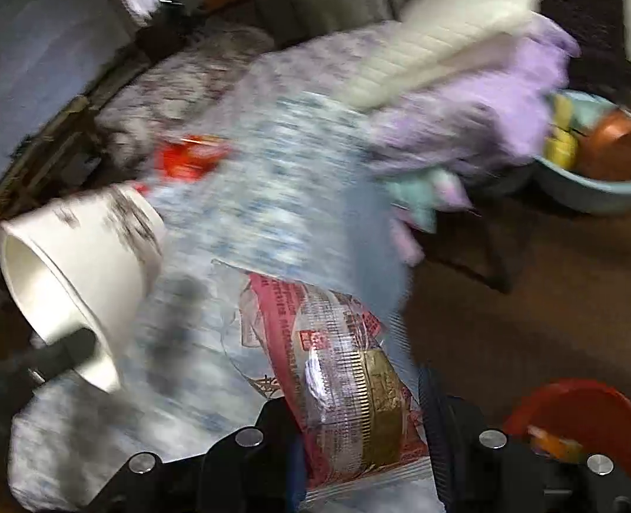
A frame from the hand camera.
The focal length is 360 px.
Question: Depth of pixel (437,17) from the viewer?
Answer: 18.3in

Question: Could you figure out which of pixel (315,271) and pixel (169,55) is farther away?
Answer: pixel (169,55)

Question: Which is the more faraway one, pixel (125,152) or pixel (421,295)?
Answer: pixel (125,152)

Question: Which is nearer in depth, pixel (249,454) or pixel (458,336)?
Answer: pixel (249,454)

